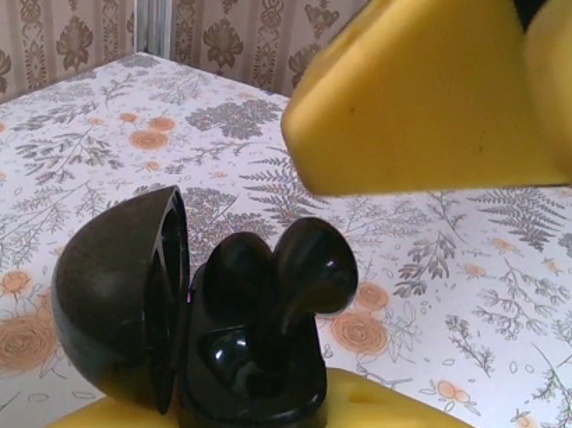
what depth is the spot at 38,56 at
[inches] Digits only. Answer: 25.5
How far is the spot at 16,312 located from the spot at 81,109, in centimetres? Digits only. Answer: 31.5
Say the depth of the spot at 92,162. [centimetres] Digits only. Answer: 50.7
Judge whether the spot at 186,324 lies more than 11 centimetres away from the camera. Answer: no
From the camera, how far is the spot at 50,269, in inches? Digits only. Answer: 14.9
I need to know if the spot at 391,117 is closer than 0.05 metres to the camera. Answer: no
